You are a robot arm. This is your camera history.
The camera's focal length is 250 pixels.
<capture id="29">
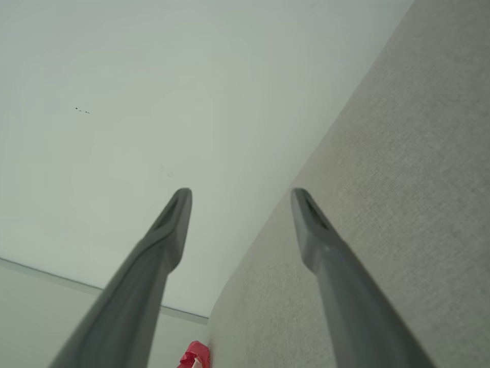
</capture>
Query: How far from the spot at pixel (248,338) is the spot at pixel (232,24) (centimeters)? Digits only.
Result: 57.6
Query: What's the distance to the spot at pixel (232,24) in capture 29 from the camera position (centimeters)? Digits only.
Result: 49.1
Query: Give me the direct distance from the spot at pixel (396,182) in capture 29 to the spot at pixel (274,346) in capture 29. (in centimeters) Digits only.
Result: 24.9
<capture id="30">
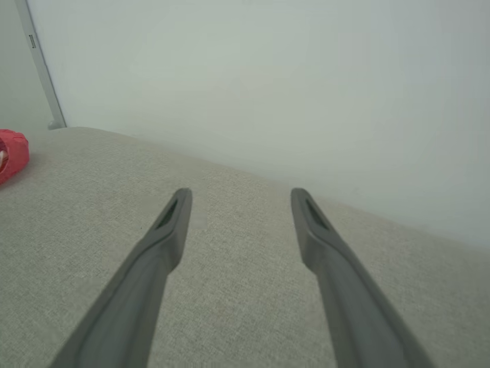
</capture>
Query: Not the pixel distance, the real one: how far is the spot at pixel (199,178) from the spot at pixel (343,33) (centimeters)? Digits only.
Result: 31.7
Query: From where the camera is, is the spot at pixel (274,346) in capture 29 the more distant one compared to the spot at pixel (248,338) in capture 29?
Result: no
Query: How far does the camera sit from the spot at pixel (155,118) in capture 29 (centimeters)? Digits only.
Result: 61.1
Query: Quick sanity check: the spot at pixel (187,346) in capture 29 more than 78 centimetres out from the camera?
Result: yes
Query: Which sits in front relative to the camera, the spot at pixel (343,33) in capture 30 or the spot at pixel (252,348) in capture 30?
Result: spot at pixel (252,348) in capture 30
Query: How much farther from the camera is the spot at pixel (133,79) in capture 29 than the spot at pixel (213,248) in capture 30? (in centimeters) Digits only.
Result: 30.7
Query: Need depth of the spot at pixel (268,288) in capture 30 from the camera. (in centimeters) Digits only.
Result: 22.1
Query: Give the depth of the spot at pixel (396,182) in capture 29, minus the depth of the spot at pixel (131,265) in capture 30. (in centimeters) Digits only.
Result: 15.5
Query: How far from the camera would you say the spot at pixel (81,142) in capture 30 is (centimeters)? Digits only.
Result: 46.7
